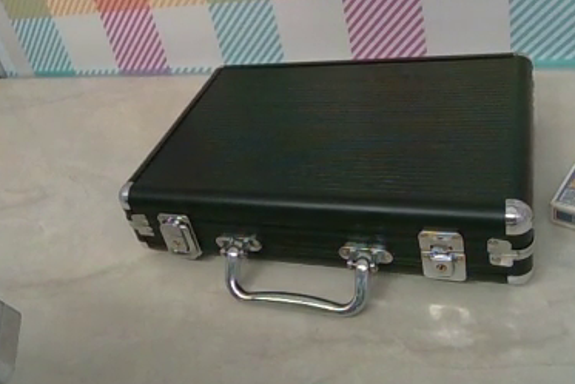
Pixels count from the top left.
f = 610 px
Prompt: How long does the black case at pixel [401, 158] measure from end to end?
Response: about 29.1cm

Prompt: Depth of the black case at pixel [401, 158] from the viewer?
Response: about 42.3cm

